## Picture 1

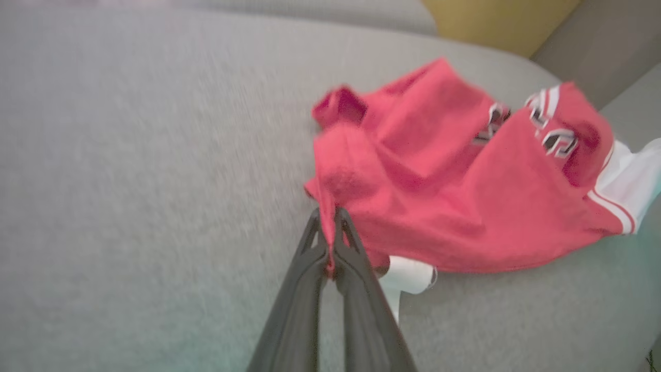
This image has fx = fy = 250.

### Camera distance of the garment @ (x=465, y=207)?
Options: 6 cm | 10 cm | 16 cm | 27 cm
16 cm

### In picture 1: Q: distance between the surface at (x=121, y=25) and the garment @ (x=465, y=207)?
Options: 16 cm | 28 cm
28 cm

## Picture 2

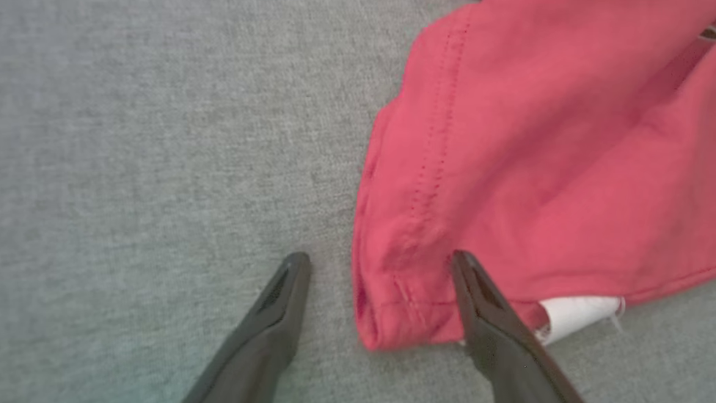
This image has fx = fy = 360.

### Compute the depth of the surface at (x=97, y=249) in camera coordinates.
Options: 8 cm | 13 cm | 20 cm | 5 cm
8 cm

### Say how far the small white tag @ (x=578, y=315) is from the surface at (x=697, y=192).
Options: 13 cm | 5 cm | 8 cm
8 cm

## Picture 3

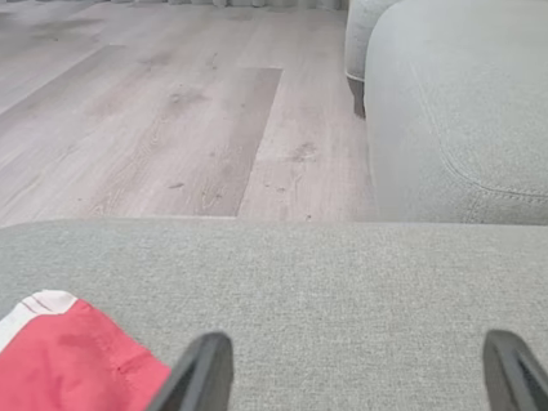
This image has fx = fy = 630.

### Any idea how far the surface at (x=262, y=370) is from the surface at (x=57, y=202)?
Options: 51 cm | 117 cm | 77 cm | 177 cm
117 cm

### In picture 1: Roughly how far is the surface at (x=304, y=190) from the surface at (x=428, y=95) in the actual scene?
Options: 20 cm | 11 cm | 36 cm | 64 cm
11 cm

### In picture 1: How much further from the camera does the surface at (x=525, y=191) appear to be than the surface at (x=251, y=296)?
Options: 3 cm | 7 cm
7 cm

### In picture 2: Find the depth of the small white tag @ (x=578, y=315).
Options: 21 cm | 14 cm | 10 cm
10 cm

